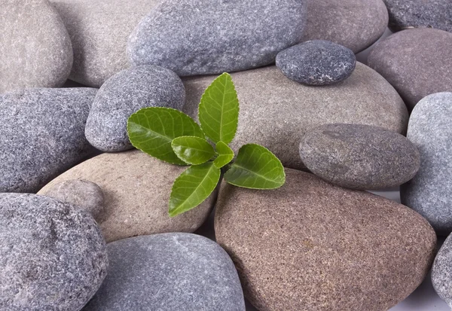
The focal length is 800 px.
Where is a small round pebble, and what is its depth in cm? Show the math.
Location: (316, 62)
Opposite edges: (276, 62), (355, 62)
Size in pixels = 355 - 276 = 79 px
Actual size ≈ 4.7 cm
Distance = focal length × actual size / size in pixels = 800 × 4.7 / 79 = 47.6 cm
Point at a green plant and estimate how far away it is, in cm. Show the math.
Location: (200, 151)
Opposite edges: (129, 118), (284, 180)
Size in pixels = √((284 - 129)² + (180 - 118)²) = 167 px
Actual size ≈ 8.9 cm
Distance = focal length × actual size / size in pixels = 800 × 8.9 / 167 = 42.6 cm
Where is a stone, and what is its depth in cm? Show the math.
Location: (303, 108)
Opposite edges: (184, 109), (404, 105)
Size in pixels = √((404 - 184)² + (109 - 105)²) = 220 px
Actual size ≈ 13.2 cm
Distance = focal length × actual size / size in pixels = 800 × 13.2 / 220 = 48.0 cm
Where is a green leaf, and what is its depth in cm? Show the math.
Location: (160, 131)
Opposite edges: (127, 129), (203, 133)
Size in pixels = √((203 - 127)² + (133 - 129)²) = 76 px
Actual size ≈ 4.1 cm
Distance = focal length × actual size / size in pixels = 800 × 4.1 / 76 = 43.2 cm
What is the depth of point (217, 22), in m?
0.483
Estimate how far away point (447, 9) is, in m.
0.580
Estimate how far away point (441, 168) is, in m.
0.437
